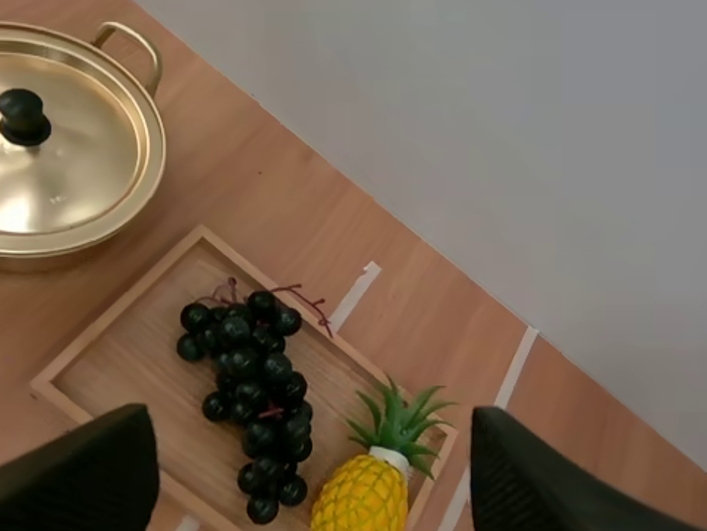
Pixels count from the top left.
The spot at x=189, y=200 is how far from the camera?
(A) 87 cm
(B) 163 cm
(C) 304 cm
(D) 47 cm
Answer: (D)
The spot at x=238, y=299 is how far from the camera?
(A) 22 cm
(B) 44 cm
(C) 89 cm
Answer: (B)
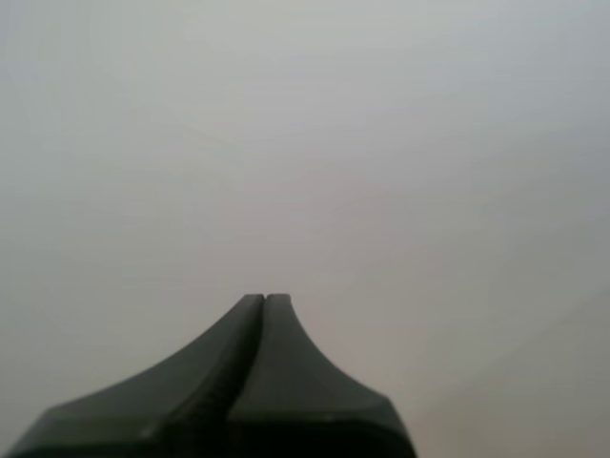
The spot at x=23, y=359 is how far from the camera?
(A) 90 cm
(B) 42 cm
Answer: (B)
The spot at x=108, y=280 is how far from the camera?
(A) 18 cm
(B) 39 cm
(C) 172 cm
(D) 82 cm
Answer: (B)
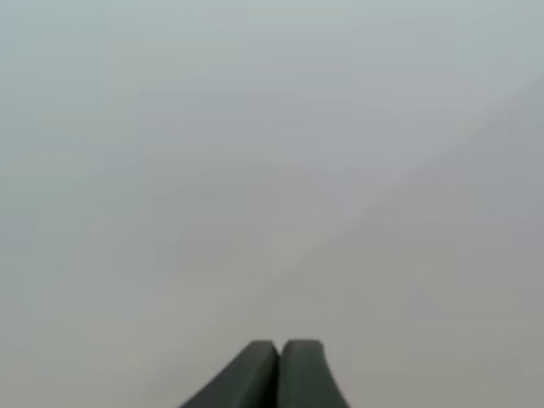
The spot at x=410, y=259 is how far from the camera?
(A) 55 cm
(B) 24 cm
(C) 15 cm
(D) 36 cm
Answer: (A)
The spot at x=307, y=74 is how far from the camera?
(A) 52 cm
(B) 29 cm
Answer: (A)
